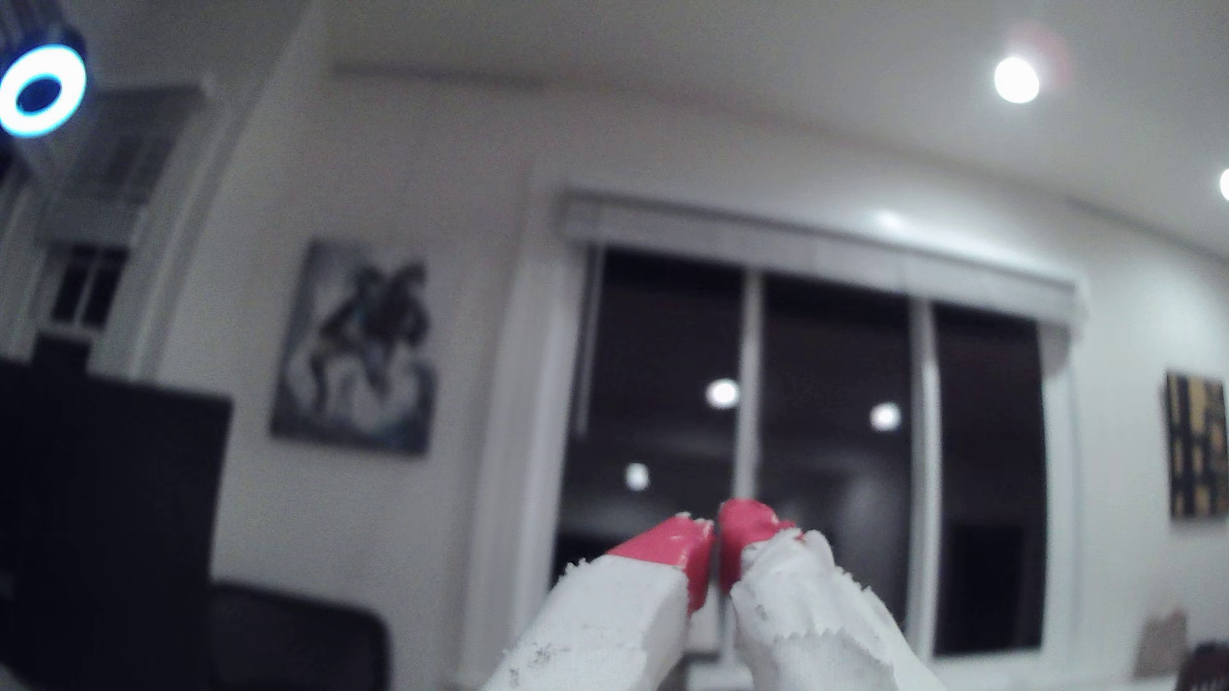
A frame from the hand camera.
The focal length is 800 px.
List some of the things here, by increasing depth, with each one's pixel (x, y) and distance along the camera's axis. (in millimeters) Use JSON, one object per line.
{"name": "black monitor", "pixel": [116, 484], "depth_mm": 539}
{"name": "window", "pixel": [89, 275], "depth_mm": 1112}
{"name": "white window blind", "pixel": [106, 192], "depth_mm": 1165}
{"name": "black and white painting", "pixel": [357, 368], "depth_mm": 1332}
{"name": "recessed ceiling light", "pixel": [637, 475], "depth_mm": 1374}
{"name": "recessed ceiling light", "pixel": [1016, 80], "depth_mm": 1374}
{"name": "window", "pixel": [698, 385], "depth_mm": 1445}
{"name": "recessed ceiling light", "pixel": [721, 394], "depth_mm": 1448}
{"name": "recessed ceiling light", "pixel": [884, 416], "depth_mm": 1484}
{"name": "yellow and black painting", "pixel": [1199, 460], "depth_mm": 1525}
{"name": "window", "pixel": [899, 288], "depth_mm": 1530}
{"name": "white window blind", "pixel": [916, 270], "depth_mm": 1539}

